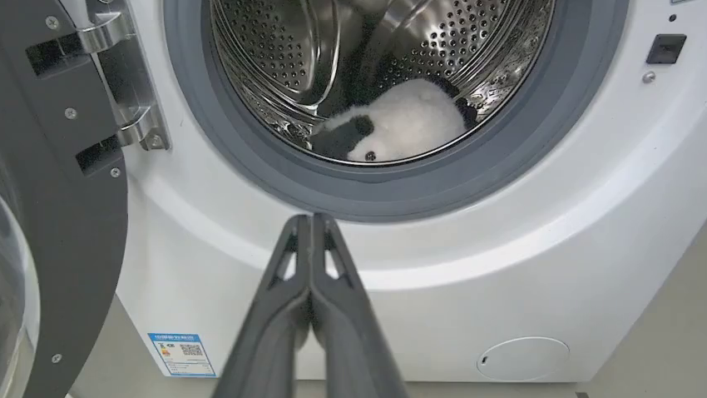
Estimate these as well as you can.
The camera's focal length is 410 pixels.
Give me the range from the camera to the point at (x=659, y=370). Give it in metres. 0.630 m
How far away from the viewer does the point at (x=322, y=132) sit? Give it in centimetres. 48.7 cm
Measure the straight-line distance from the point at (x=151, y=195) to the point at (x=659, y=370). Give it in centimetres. 76.0 cm
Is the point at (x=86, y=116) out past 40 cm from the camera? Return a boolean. false
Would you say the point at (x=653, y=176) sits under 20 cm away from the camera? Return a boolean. false
